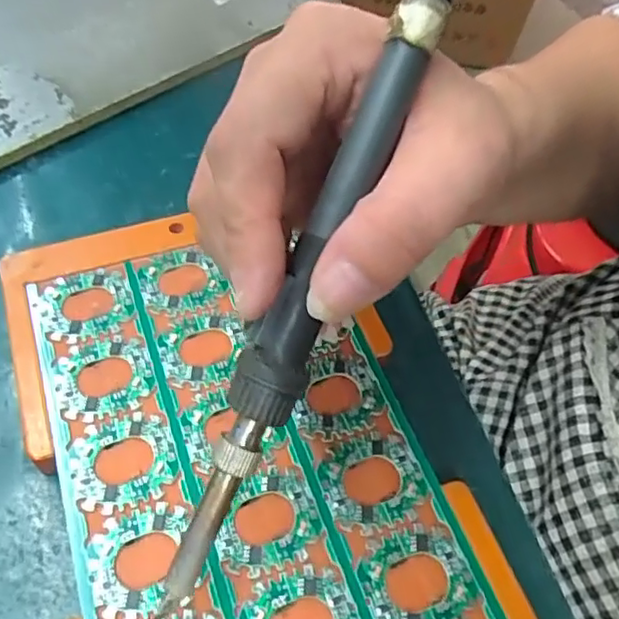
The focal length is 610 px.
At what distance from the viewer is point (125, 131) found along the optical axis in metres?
0.32

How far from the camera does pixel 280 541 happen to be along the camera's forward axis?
7.74 inches

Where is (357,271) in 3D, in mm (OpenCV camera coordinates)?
(11, -9, 150)

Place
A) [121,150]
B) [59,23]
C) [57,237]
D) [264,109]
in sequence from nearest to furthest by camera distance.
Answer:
[264,109] < [57,237] < [121,150] < [59,23]

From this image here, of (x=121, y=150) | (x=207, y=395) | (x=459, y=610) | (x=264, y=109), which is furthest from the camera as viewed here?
(x=121, y=150)

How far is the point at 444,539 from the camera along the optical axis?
20.3cm

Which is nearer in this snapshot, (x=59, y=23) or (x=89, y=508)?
(x=89, y=508)

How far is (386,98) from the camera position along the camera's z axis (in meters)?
0.16

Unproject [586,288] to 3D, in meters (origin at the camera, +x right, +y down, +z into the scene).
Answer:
(0.166, -0.013, 0.381)

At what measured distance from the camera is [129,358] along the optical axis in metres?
0.23

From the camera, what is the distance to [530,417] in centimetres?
32.7

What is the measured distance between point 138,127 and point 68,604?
0.23 m

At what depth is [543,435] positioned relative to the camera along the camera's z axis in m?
0.32

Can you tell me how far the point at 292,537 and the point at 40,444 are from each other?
0.09 m

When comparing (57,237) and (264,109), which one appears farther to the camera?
(57,237)

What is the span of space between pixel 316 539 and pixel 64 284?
14.1cm

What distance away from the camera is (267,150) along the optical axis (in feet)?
0.48

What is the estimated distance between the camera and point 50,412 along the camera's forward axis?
0.21 metres

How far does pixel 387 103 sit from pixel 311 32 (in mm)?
27

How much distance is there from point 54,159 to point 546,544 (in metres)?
0.30

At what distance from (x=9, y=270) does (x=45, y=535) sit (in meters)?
0.11

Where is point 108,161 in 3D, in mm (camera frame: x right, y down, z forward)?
(-103, -75, 306)
